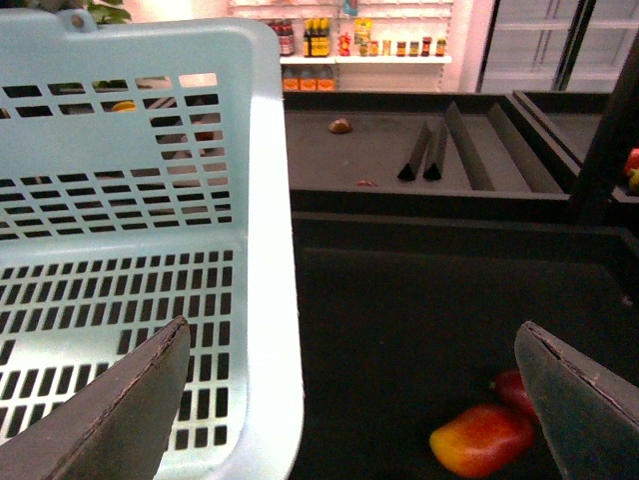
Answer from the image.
The side of the gripper that the red-blushed fruit near column 489, row 435 is on is the right.
The approach depth from the fingertips to the basket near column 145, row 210 is about 25.4 centimetres.
From the hand camera's perspective, the red-blushed fruit near column 489, row 435 is offset from the gripper centerline by 33.2 centimetres down.
For the fingers to line up with the basket, the hand should shift 16.9 centimetres left.
